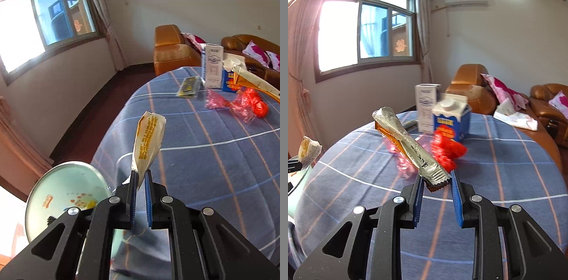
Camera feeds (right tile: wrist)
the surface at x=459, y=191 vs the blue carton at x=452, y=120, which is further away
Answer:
the blue carton at x=452, y=120
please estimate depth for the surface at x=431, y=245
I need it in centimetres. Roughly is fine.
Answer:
Looks like 12 cm.
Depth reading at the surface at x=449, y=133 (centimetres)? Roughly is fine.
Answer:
Its depth is about 31 cm.
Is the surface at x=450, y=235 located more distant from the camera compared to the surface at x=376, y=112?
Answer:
No
